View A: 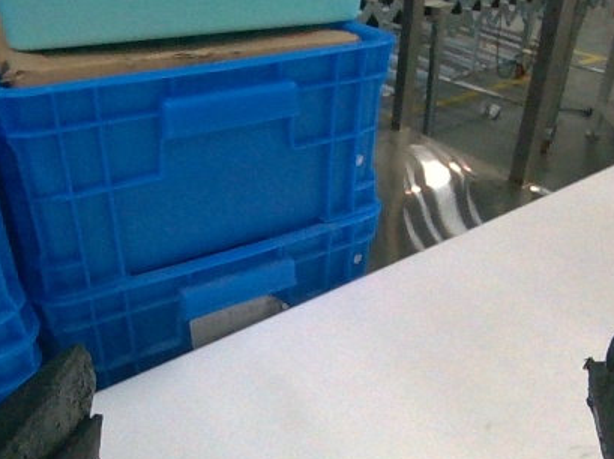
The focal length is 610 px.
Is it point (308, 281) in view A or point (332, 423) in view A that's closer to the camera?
Closer: point (332, 423) in view A
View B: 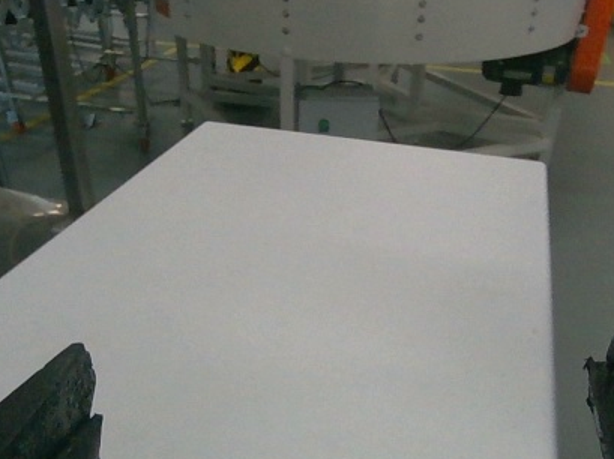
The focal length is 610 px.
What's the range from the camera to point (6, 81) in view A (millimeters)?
Close to 391mm.
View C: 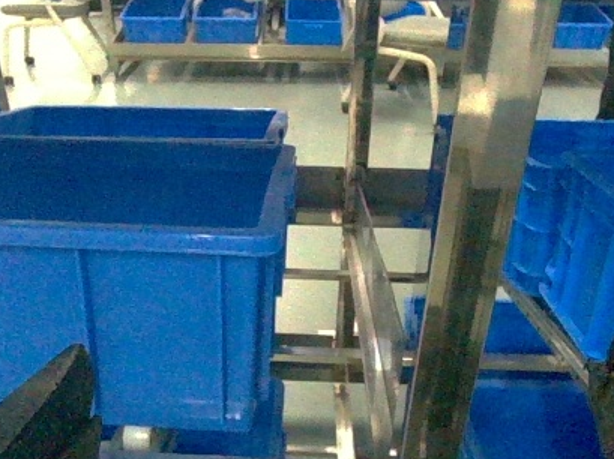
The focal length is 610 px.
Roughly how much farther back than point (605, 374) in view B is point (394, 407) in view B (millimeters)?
Point (394, 407) in view B sits 333mm further back.
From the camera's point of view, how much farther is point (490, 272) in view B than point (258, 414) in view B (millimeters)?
It's 162mm farther away.
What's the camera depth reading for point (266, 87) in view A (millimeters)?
Looks like 446mm.
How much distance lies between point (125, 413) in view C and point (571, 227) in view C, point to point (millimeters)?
It comes to 469mm.
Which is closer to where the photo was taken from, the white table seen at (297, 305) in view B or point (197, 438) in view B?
The nearer one is point (197, 438) in view B.
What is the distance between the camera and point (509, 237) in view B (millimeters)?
Somewhere near 646mm.
